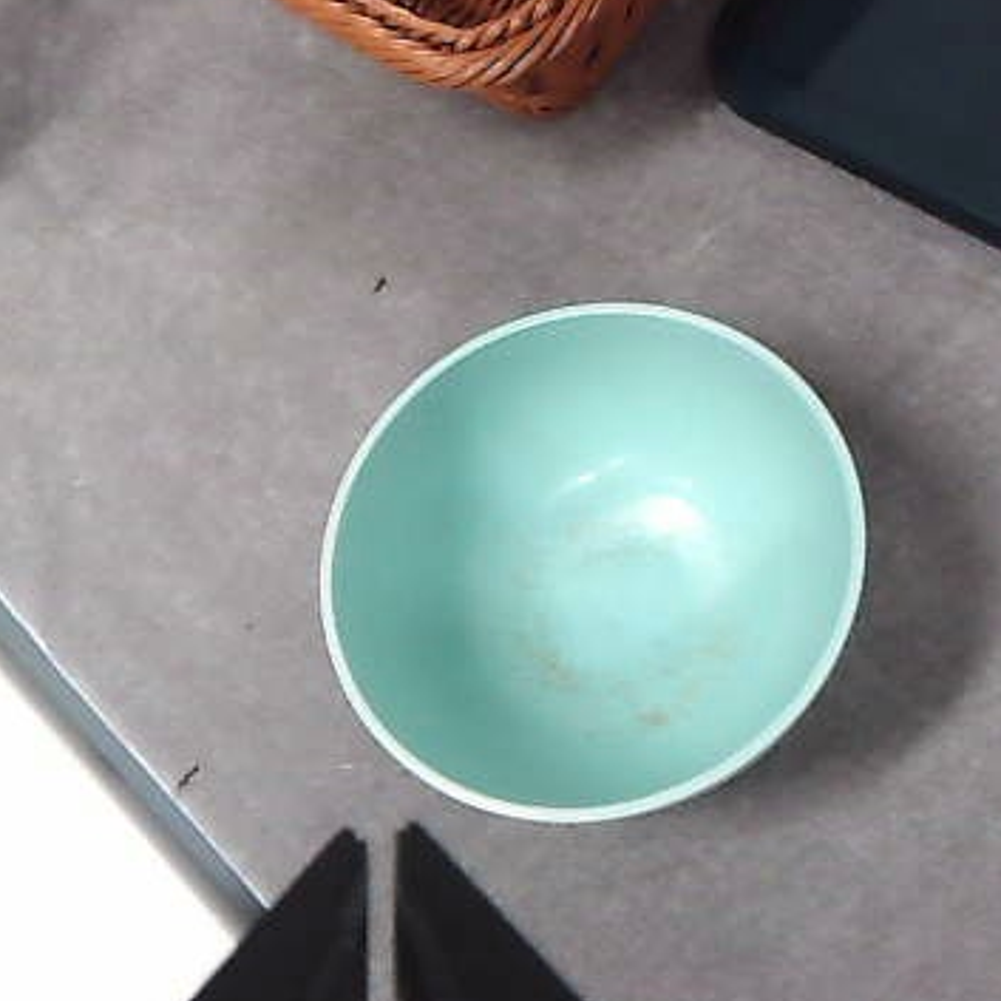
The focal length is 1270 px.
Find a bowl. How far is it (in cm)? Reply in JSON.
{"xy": [594, 554], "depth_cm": 33.4}
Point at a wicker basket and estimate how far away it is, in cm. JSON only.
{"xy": [526, 29], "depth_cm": 32.2}
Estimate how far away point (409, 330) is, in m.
0.380
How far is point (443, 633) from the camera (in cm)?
32.6
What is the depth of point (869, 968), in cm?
28.0
